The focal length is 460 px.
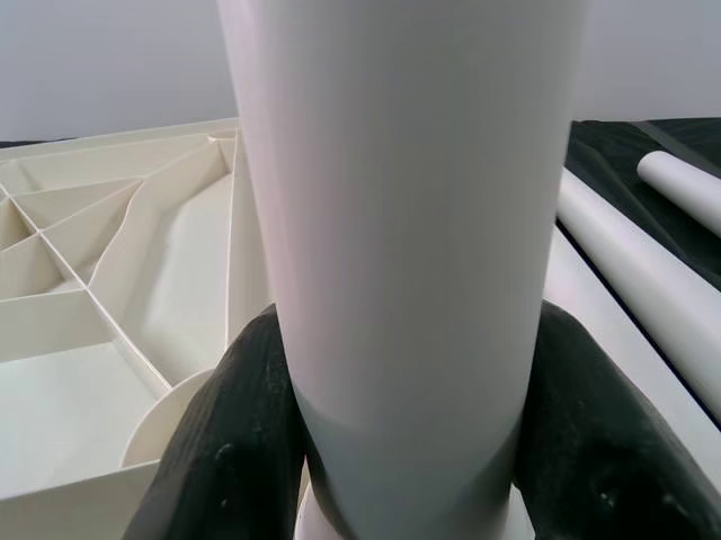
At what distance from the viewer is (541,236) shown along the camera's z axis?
0.056 meters

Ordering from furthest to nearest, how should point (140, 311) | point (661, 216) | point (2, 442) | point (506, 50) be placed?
point (661, 216) > point (140, 311) > point (2, 442) > point (506, 50)

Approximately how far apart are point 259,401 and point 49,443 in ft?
0.531

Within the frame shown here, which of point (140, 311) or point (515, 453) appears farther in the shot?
point (140, 311)

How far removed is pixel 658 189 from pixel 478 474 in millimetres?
372

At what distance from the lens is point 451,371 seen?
0.182 feet

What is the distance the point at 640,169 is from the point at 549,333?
37.4 cm

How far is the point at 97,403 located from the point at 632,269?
0.251m

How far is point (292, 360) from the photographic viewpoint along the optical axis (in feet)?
0.205

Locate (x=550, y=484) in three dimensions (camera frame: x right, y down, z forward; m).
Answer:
(0.026, 0.030, 0.061)

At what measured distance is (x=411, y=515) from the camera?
0.065 metres

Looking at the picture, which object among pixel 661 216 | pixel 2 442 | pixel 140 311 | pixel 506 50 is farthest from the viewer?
pixel 661 216

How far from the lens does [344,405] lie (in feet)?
0.193

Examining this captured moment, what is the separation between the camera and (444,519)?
0.065 metres

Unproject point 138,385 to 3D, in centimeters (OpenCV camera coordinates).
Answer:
(-9.8, 5.2, 19.8)

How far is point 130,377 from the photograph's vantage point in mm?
202

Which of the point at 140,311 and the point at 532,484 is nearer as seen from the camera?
the point at 532,484

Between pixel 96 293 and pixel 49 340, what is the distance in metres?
0.031

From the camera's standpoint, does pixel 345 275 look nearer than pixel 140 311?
Yes

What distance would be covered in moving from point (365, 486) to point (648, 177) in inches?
15.26

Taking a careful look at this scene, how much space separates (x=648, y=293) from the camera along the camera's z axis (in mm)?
208

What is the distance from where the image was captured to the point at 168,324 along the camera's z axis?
22.8 centimetres

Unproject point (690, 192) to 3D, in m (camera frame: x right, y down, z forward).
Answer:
(0.226, -0.050, 0.311)
